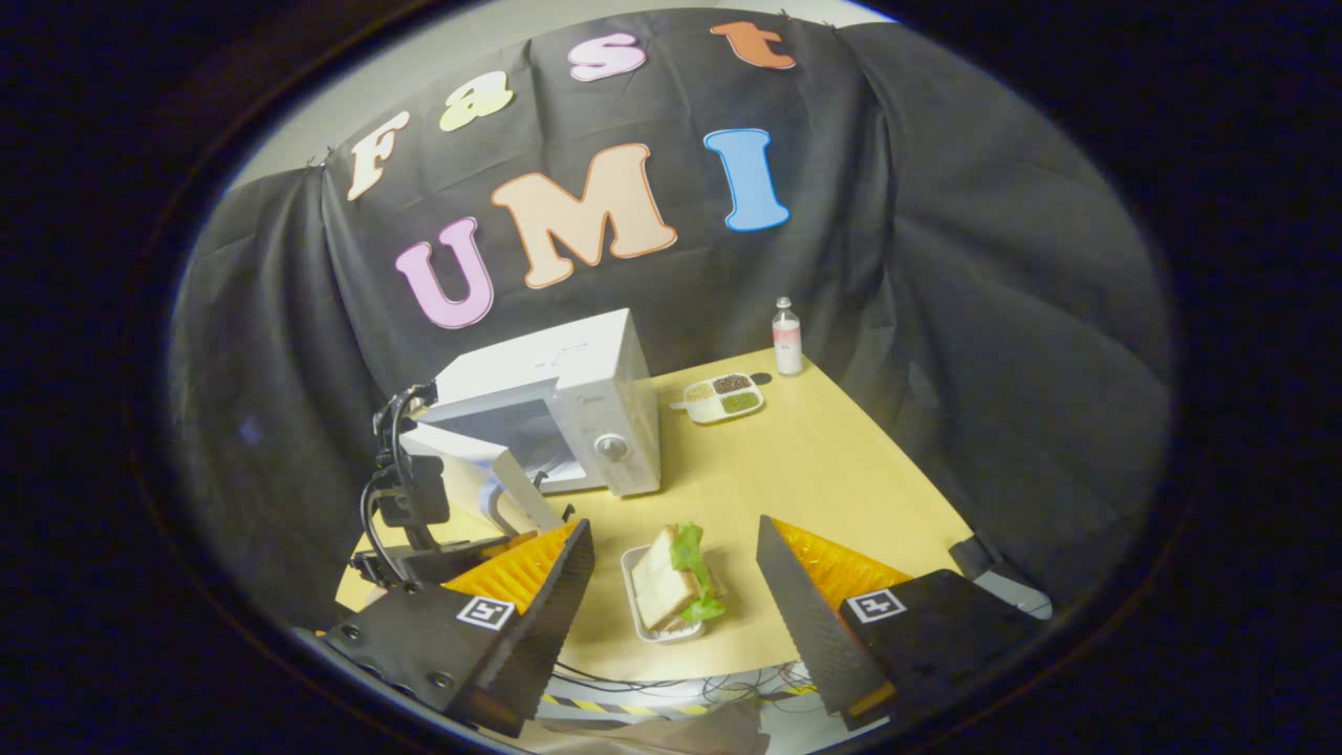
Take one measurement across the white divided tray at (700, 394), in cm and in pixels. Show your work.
Real size ≈ 17.9 cm
Opposite edges: (677, 408), (758, 388)
Size in the image = √((758 − 677)² + (408 − 388)²) = 83 px
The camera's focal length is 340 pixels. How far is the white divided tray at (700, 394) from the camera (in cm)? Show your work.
Depth = focal length × real size ÷ size in the image = 340 × 17.9 ÷ 83 = 73.3 cm
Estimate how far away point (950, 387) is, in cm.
68.9
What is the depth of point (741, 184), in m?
0.62
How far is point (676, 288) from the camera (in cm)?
76.6
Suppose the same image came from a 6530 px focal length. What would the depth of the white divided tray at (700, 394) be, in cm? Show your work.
Depth = focal length × real size ÷ size in the image = 6530 × 17.9 ÷ 83 = 1408.3 cm
